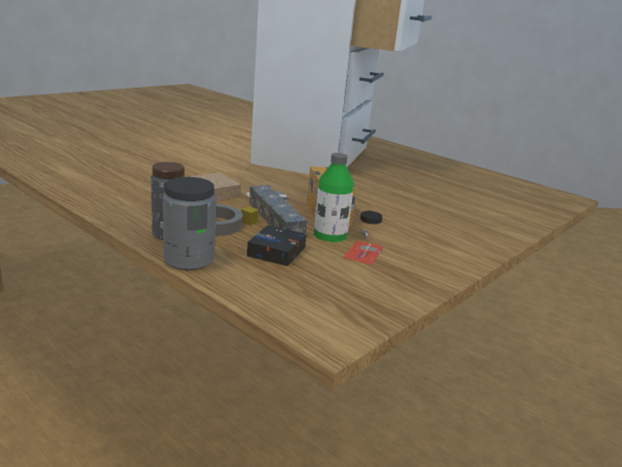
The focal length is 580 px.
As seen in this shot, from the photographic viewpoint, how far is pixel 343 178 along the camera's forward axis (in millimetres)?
1045

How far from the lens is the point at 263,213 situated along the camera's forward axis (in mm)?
1155

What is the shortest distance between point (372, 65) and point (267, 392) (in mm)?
1178

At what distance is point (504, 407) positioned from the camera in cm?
209.5

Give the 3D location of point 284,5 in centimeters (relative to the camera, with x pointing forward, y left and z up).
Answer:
(132.1, 6.2, 52.3)

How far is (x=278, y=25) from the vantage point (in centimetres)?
134.2

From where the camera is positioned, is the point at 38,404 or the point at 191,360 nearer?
the point at 38,404

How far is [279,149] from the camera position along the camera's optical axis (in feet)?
4.766

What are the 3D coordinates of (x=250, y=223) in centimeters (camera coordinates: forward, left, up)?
(112.0, 11.8, 2.0)

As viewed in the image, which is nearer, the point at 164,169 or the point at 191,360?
the point at 164,169

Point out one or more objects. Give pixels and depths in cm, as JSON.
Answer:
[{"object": "card", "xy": [363, 252], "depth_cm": 105.4}, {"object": "block", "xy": [250, 215], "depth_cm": 111.4}, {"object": "box", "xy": [276, 209], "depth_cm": 110.5}, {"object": "cap", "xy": [371, 217], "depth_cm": 118.7}]

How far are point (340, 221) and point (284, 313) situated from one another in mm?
288

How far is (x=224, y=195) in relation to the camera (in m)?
1.231

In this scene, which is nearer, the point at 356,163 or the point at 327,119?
the point at 327,119

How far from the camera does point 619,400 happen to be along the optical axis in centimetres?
219.4

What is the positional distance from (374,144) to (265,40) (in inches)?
21.84

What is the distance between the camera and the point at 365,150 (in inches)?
67.60

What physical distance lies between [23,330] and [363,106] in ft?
5.317
